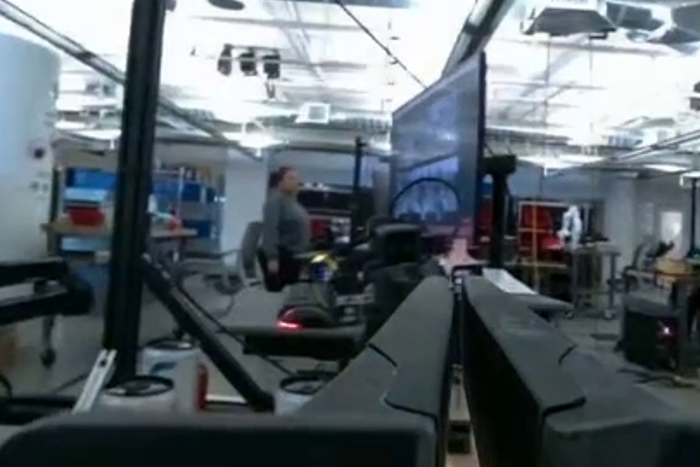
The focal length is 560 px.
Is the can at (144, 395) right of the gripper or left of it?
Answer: left
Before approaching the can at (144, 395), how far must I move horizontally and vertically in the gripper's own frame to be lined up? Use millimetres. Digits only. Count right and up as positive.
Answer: (-213, -236)
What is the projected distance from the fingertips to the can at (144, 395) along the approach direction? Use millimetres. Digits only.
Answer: 260
